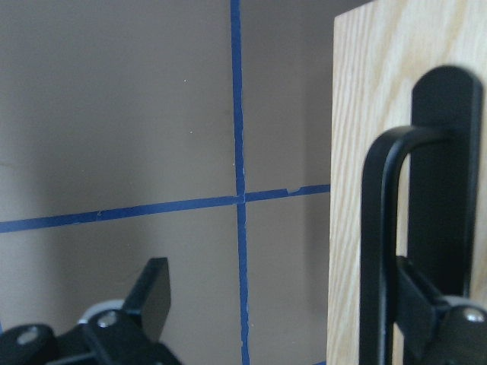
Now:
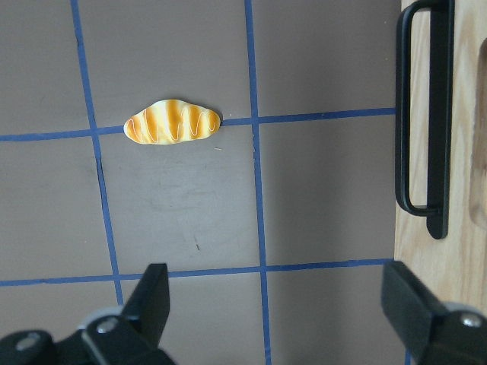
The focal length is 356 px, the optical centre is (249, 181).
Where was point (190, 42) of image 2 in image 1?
out of view
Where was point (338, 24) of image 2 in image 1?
[113, 78]
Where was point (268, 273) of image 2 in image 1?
out of view
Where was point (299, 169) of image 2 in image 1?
[66, 297]
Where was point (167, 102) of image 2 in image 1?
out of view
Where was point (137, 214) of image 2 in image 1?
out of view
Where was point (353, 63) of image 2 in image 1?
[141, 137]
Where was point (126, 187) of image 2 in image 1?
out of view
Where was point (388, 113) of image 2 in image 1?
[199, 207]
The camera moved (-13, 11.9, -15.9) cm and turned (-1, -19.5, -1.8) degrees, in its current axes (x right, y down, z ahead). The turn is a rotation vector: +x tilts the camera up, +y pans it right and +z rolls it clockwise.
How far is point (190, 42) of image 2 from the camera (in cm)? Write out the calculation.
Same point in image 1: out of view, so can't triangulate
Depth by eye: about 49.7 cm
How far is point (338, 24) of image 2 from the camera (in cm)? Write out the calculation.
Same point in image 1: (113, 78)
Lens distortion: small
With the camera's turn undone = (113, 78) rotated by (1, 19.5, 1.8) degrees = (243, 76)
Parallax in x = 243 - 338 = -95 px
Pixels from centre = 243 - 249 = -6 px
Depth = (focal length * move right - pixels from centre * move ahead) / parallax = (356 * (-13) - (-6) * (-15.9)) / (-95) = (-4628 - 95.4) / (-95) = -4723.4 / (-95) = 49.7 cm
